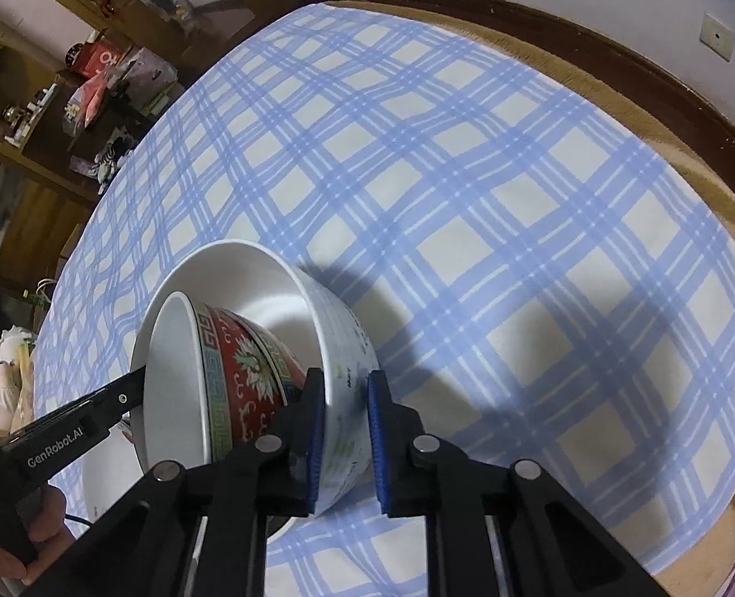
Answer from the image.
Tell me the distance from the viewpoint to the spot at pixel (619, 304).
approximately 0.122 m
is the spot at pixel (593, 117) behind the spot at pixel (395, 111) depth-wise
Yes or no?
no
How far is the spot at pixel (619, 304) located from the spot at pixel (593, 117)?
approximately 0.118 m
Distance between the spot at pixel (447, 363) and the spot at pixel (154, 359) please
approximately 0.141 m
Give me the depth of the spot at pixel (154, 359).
approximately 0.139 m
